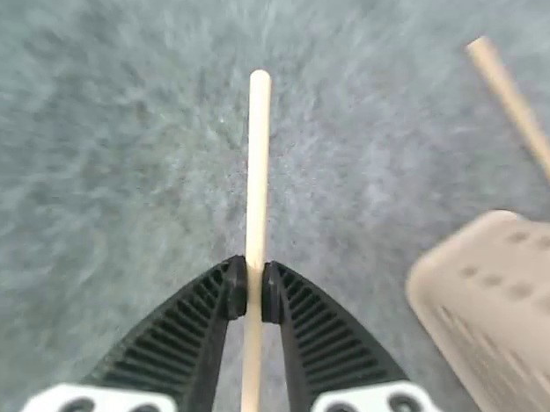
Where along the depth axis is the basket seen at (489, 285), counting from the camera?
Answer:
0.151 metres.
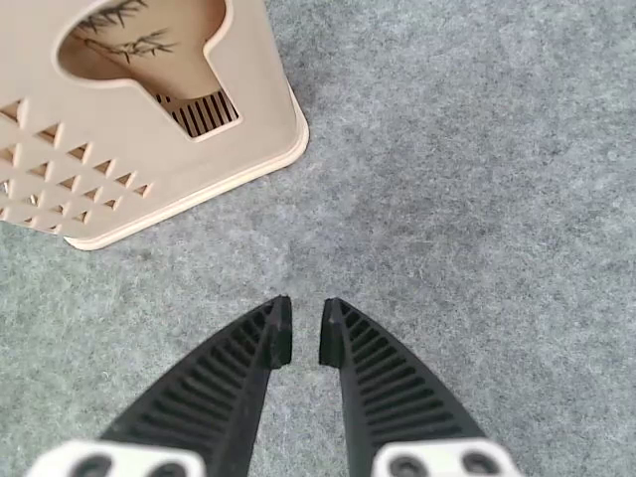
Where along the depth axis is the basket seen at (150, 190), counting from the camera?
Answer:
0.218 metres.
